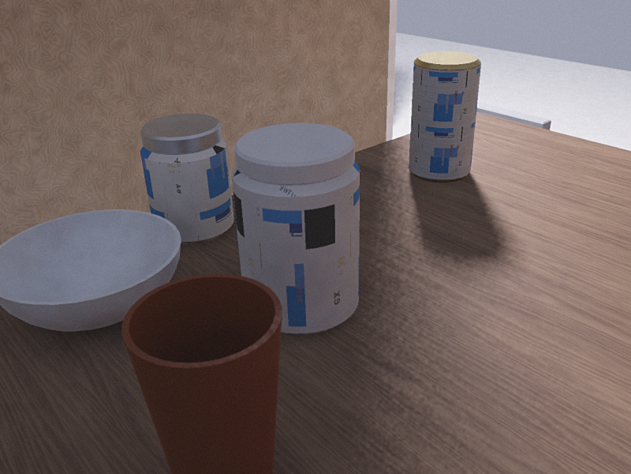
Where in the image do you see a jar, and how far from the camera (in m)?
[188,174], 0.505 m

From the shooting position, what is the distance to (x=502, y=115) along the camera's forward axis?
2.043 meters

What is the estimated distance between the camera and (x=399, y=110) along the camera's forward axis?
12.493 feet

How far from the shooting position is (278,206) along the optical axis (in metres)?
0.371

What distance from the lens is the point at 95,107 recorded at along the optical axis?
2.249 feet

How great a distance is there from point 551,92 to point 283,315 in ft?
13.428

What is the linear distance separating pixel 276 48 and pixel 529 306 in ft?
1.710

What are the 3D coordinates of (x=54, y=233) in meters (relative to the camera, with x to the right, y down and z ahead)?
(-0.207, -0.003, 0.488)

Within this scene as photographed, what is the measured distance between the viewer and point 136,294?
0.404 meters

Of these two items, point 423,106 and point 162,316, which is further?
point 423,106

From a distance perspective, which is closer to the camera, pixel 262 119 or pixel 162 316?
pixel 162 316

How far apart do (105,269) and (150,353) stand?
229 mm

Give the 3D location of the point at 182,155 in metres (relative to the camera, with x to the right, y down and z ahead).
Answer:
(-0.108, -0.066, 0.501)

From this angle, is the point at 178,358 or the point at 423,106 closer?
the point at 178,358

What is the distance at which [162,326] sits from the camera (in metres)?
0.294

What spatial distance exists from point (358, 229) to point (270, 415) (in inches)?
6.50

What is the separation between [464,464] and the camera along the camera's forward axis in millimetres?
323

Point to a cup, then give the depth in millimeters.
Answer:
(211, 395), 250 millimeters

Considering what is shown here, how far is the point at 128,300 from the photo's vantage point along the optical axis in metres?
0.402
